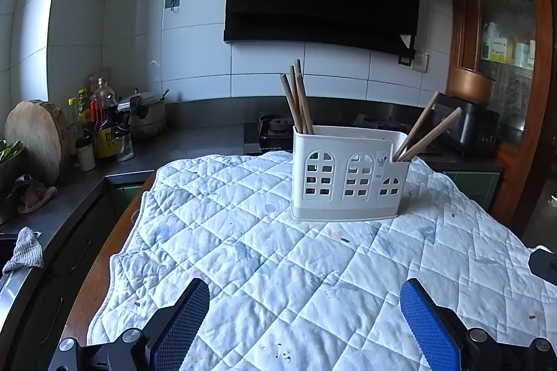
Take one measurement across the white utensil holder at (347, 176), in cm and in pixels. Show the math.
True span ~ 15.6 cm
Edges: (349, 220), (352, 127)
Apparent span = sqrt((352 - 349)**2 + (220 - 127)**2) = 93 px
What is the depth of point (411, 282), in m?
0.105
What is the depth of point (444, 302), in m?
0.280
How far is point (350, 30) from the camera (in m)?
0.943
